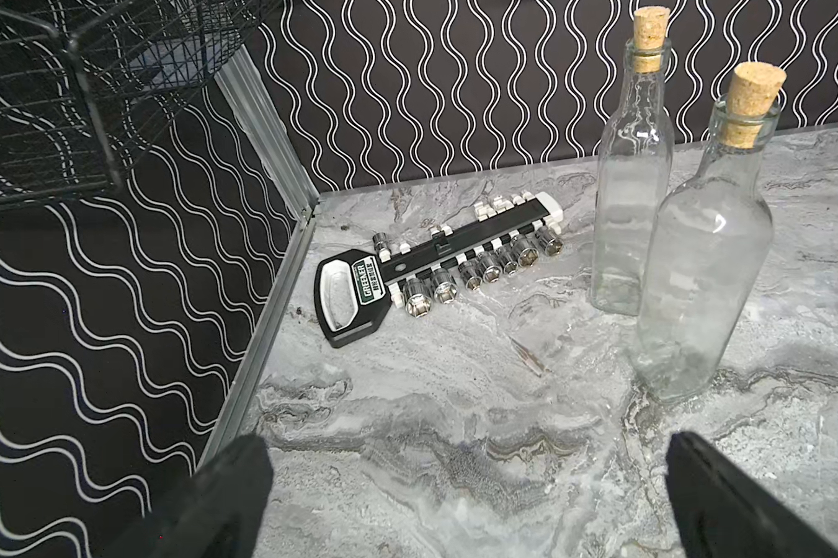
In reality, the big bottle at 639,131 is 6 cm wide.
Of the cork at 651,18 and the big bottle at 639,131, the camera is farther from the big bottle.
